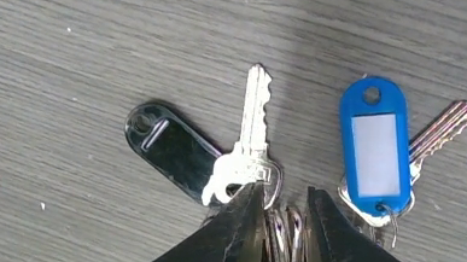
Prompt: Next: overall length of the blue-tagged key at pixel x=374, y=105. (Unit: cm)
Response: 5 centimetres

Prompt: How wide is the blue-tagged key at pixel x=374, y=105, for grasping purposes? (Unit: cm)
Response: 2 centimetres

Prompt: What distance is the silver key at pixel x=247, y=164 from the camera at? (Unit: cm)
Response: 17 centimetres

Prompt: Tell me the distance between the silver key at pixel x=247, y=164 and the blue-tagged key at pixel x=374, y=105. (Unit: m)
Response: 0.05 metres

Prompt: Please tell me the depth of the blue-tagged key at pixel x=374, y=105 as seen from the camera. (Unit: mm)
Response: 156 millimetres

